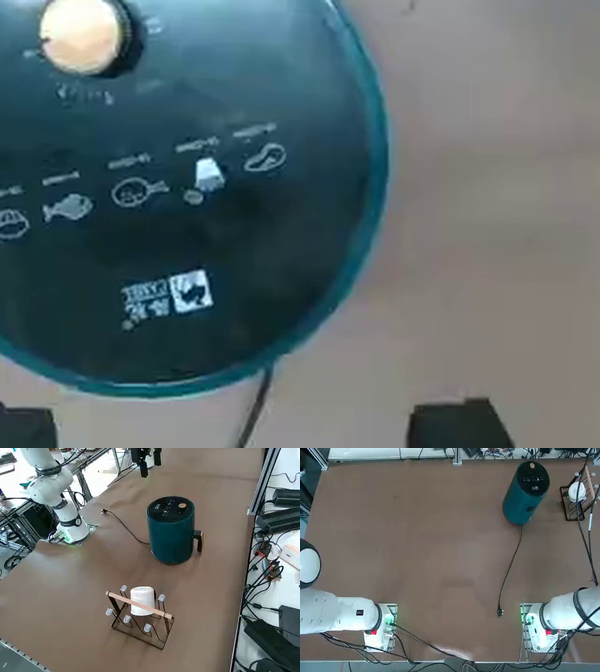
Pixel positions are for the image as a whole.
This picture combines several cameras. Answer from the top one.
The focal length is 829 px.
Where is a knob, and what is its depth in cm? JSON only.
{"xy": [82, 32], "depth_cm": 31.4}
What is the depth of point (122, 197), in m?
0.342
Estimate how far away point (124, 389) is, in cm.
35.6
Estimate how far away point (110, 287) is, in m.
0.348
